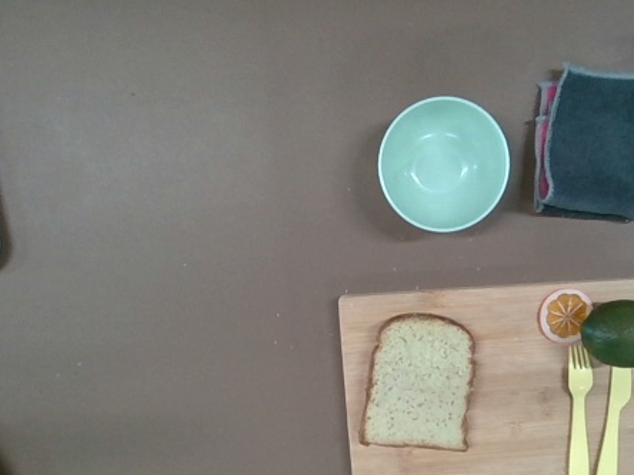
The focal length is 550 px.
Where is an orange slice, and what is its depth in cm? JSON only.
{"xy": [567, 305], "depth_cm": 56.6}
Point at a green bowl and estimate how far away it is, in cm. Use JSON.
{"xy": [443, 154], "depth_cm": 53.5}
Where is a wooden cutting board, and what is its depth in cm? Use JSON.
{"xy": [516, 455], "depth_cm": 60.3}
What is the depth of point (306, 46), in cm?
52.4
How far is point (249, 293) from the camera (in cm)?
57.0
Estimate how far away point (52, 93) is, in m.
0.524
